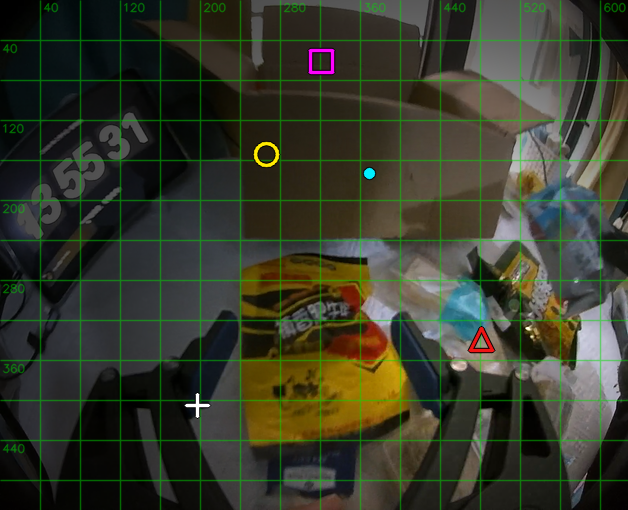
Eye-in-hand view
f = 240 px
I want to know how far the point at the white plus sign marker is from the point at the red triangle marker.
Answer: 0.202 meters
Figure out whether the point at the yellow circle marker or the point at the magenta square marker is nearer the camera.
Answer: the point at the yellow circle marker
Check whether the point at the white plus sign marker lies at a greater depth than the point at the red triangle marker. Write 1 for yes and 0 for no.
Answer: 0
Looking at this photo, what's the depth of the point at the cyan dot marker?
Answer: 0.162 meters
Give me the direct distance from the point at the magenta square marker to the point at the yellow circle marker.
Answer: 0.273 meters
